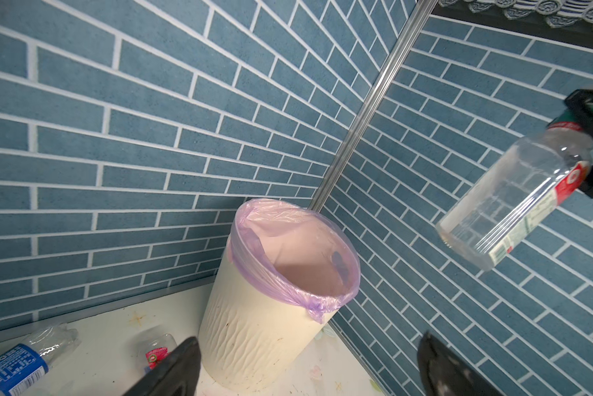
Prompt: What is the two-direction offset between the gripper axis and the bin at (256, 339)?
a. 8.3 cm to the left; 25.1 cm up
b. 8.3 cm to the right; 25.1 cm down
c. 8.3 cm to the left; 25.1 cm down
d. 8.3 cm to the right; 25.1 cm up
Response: c

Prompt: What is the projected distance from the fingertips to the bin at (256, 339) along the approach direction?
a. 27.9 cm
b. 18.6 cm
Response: b

